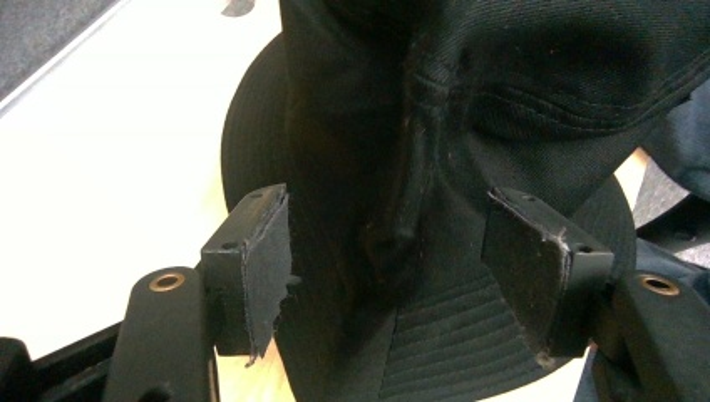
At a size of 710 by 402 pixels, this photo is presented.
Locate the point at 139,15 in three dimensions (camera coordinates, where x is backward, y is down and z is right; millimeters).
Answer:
(-412, -212, -246)

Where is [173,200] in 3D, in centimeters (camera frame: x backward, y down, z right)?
(-34.8, -0.1, -17.5)

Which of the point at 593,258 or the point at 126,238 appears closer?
the point at 593,258

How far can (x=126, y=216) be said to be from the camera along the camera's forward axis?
0.34 meters

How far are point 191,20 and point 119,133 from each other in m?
0.16

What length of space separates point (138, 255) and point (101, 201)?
6.7cm

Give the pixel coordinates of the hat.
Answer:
[503,67]

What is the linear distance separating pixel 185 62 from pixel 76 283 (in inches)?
9.70

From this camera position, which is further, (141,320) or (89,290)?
(89,290)

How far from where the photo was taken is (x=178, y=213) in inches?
13.55

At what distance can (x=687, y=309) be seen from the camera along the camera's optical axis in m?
0.06

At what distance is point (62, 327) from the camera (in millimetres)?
307

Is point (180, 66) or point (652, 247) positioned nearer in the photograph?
point (180, 66)

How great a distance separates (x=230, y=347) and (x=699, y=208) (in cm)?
63.5

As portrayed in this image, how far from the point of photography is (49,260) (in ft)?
1.06

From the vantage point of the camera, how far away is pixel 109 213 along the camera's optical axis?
13.39 inches

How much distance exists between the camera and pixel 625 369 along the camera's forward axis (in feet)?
0.21

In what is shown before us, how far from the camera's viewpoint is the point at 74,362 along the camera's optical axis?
63 millimetres
